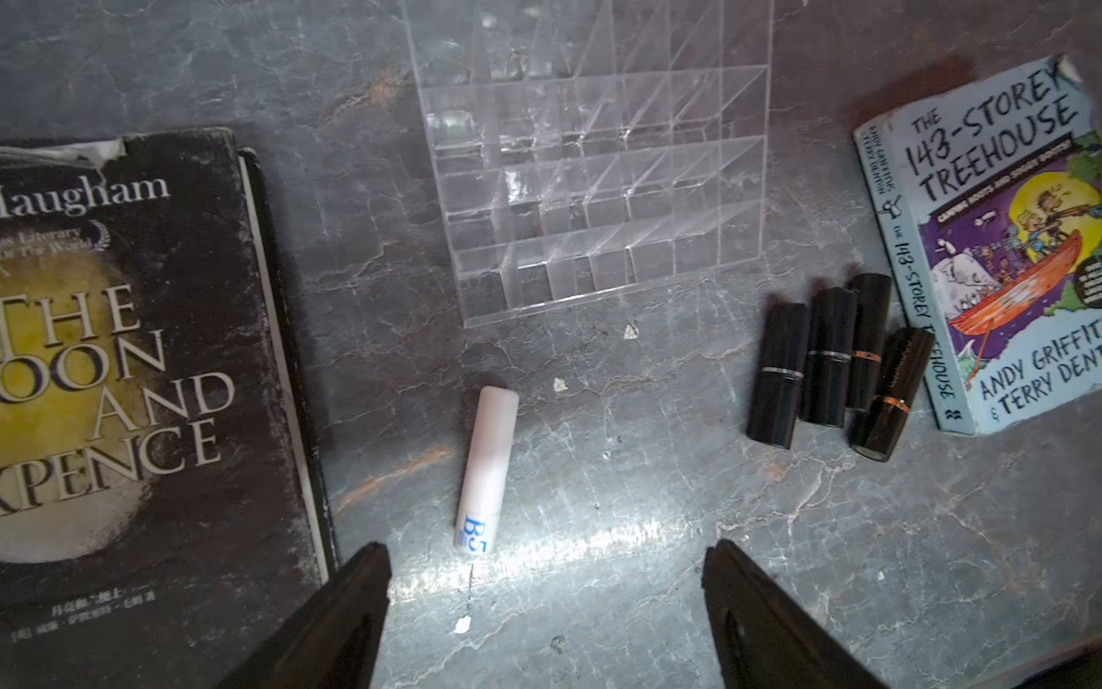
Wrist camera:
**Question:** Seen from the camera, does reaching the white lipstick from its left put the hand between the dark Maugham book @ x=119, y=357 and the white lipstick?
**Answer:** Yes

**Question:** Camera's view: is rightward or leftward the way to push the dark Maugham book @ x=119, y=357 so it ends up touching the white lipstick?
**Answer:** Rightward

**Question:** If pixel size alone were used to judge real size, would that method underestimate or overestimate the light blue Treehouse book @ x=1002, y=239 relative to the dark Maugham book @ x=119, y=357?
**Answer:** Underestimate

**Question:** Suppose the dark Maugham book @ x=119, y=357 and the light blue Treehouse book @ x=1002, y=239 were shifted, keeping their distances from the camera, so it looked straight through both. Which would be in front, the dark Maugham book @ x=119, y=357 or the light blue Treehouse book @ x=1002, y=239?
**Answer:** The dark Maugham book

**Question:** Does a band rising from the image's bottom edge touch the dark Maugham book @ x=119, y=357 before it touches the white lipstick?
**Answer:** No

